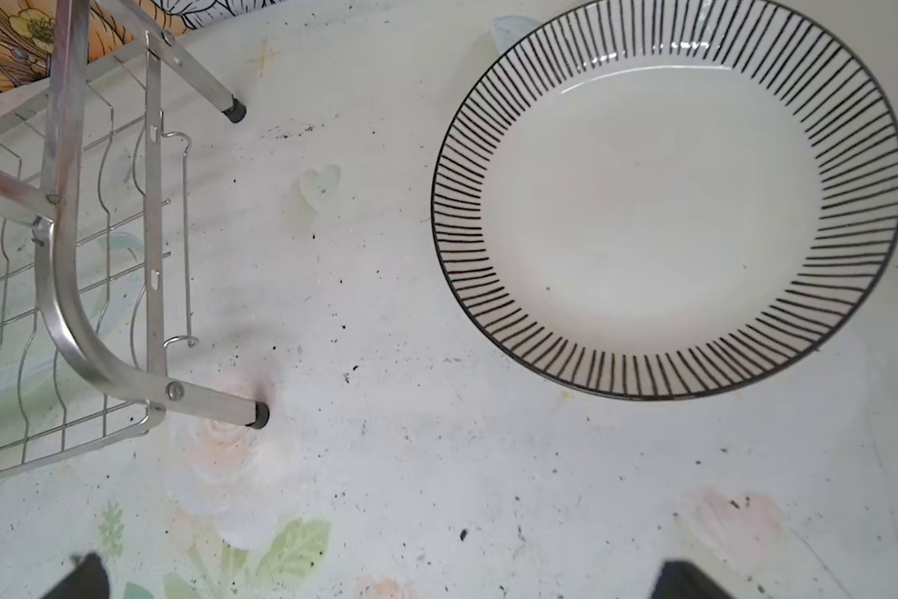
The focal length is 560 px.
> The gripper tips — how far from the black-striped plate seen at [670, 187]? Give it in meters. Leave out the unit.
0.270
